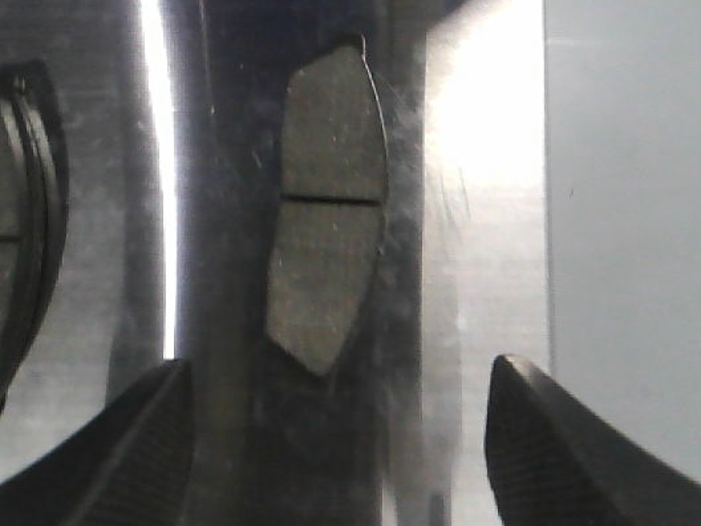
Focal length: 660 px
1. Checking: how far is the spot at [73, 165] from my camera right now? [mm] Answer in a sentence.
The spot at [73, 165] is at a depth of 219 mm.
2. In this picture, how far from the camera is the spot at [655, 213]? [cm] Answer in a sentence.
The distance from the camera to the spot at [655, 213] is 89.2 cm.
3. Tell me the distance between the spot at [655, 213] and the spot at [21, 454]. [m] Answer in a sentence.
The straight-line distance between the spot at [655, 213] and the spot at [21, 454] is 0.859 m.
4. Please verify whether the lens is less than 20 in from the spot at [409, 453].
Yes.
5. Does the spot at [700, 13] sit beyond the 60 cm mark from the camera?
Yes.
